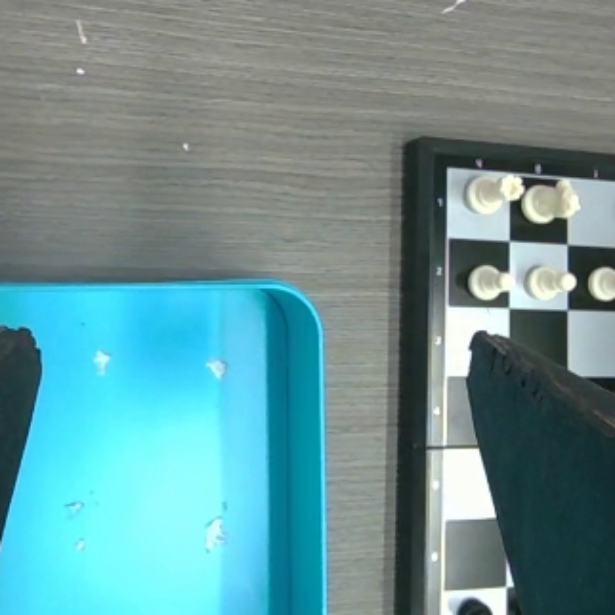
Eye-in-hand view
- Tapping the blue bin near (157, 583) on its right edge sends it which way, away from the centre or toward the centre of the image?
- away from the centre
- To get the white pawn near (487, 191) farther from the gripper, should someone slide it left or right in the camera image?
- right
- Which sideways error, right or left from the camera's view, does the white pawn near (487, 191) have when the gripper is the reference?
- right
